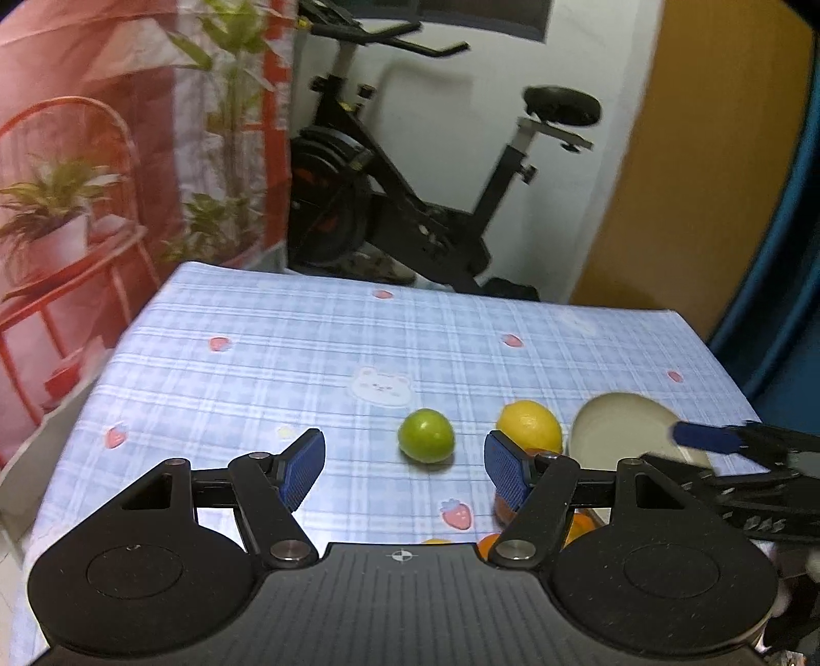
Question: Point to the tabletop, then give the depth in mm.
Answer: column 308, row 359, 398 mm

